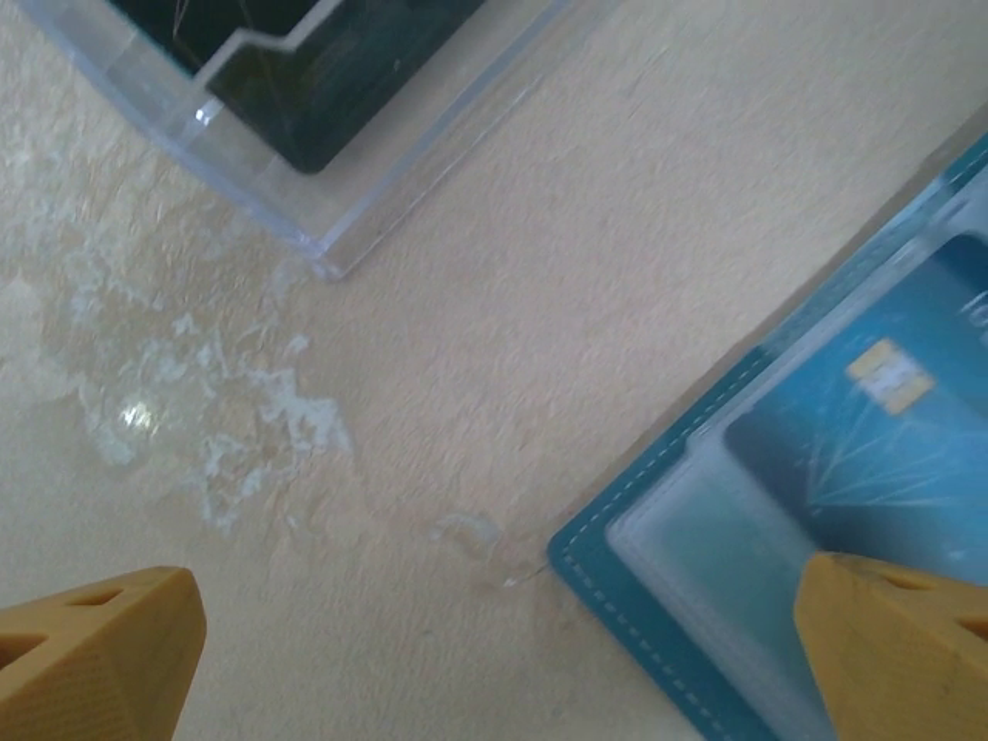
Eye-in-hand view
In the photo, the end pocket near x=880, y=448 is found to the right of the gripper.
The end pocket near x=880, y=448 appears at a camera distance of 0.102 m.
Relative to where the jaws point in the wrist view, the end pocket near x=880, y=448 is 0.015 m up.
